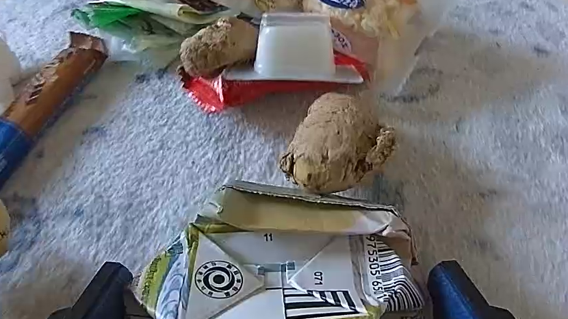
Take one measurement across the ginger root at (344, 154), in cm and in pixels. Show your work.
Real span ≈ 2.5 cm
Edges: (306, 116), (366, 176)
Span in pixels = √((366 − 306)² + (176 − 116)²) = 85 px
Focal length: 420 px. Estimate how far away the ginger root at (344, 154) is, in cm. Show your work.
Distance = focal length × real span ÷ span in pixels = 420 × 2.5 ÷ 85 = 12.4 cm
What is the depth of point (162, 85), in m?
0.18
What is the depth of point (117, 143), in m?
0.17
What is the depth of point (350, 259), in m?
0.10
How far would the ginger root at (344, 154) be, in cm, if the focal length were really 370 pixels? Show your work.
Distance = focal length × real span ÷ span in pixels = 370 × 2.5 ÷ 85 = 10.9 cm
